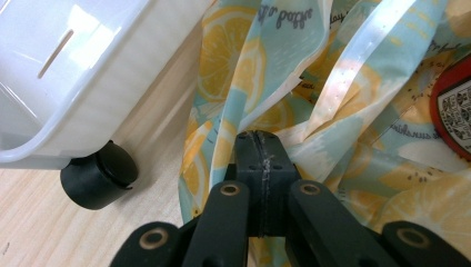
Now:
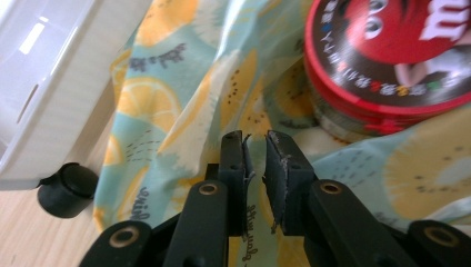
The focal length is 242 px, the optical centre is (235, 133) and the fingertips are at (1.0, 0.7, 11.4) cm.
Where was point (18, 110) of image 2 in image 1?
[39, 60]
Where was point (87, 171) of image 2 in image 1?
[124, 153]
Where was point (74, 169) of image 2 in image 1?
[111, 149]
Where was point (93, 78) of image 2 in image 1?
[171, 33]
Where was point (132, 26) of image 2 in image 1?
out of view
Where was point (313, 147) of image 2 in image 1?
[433, 163]
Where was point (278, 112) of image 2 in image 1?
[391, 113]
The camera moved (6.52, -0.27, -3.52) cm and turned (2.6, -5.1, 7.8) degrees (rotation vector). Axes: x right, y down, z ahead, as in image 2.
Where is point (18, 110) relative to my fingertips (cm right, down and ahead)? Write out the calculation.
In image 1: (39, 60)
Lens distortion: small
Corrected for the turn = (39, 60) rotated by (-2.6, 5.1, -7.8) degrees = (67, 100)
Parallax in x = 67 - 18 = 49 px
Pixels from centre = 67 - 235 = -168 px
Depth = (focal length * move right - pixels from centre * move ahead) / parallax = (242 * 6.52 - (-168) * (-3.52)) / 49 = (1577.84 - 591.36) / 49 = 986.48 / 49 = 20.1 cm
Right of the camera ~ -18.2 cm
Down from the camera ~ -1.9 cm
Offset = (right, down, depth) - fingertips = (-18.2, -1.9, 20.1) - (1.0, 0.7, 11.4) = (-19.2, -2.6, 8.7) cm
Between the fingers? no
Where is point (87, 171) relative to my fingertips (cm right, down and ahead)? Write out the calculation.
In image 1: (124, 153)
Lens distortion: small
Corrected for the turn = (124, 153) rotated by (-2.6, 5.1, -7.8) degrees = (153, 176)
Parallax in x = 153 - 87 = 66 px
Pixels from centre = 153 - 235 = -82 px
Depth = (focal length * move right - pixels from centre * move ahead) / parallax = (242 * 6.52 - (-82) * (-3.52)) / 66 = (1577.84 - 288.64) / 66 = 1289.2 / 66 = 19.5 cm
Right of the camera ~ -12.1 cm
Down from the camera ~ 3.1 cm
Offset = (right, down, depth) - fingertips = (-12.1, 3.1, 19.5) - (1.0, 0.7, 11.4) = (-13.1, 2.4, 8.1) cm
Between the fingers? no
